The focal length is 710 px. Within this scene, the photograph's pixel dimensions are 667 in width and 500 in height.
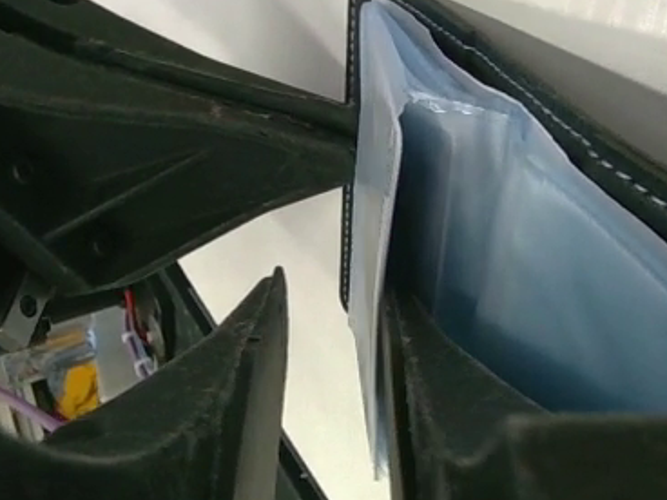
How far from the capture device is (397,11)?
15.2 cm

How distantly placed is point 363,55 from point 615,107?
0.066 m

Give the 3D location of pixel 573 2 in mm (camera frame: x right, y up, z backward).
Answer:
(40, 42, -115)

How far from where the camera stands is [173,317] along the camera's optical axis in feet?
1.498

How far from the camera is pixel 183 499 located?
0.223 ft

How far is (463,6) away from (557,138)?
41 mm

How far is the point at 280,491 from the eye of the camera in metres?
0.360

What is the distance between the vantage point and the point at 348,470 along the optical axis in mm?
268

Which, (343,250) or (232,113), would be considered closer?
(232,113)

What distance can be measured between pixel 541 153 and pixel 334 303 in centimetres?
13.3

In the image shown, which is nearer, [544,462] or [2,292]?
[544,462]

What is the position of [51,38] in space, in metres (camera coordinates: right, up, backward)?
(-0.064, 0.048, -0.161)

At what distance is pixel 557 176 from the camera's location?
0.362 ft

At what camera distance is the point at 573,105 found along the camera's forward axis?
120mm

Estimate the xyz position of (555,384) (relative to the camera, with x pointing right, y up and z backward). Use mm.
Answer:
(37, -22, -119)

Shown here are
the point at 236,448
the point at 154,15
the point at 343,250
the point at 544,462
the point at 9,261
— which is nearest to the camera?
the point at 544,462

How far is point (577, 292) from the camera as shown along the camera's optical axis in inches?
4.37

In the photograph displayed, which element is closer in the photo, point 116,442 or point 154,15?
point 116,442

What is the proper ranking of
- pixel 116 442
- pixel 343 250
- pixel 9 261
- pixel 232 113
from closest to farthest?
pixel 116 442 < pixel 232 113 < pixel 9 261 < pixel 343 250

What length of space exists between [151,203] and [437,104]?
3.63 inches

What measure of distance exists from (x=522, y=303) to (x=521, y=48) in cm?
4.8

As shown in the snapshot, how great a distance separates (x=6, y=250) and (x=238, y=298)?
0.155 metres

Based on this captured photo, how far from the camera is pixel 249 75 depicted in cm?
17.1
